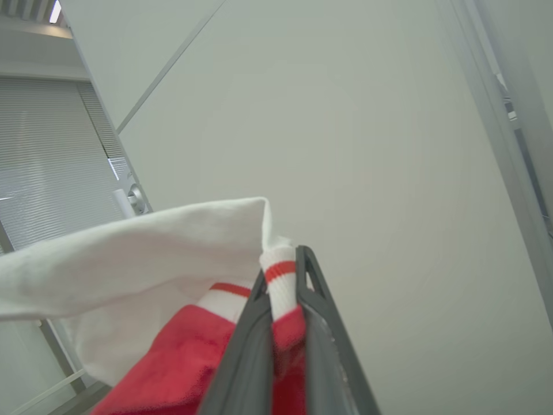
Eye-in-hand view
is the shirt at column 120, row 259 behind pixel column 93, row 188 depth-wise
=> no
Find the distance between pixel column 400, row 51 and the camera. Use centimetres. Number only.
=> 48
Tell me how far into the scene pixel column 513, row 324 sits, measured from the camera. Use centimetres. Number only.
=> 45
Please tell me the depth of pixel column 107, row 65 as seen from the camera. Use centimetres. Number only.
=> 85
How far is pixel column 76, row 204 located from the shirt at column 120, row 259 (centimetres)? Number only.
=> 282
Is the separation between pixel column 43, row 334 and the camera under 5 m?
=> yes
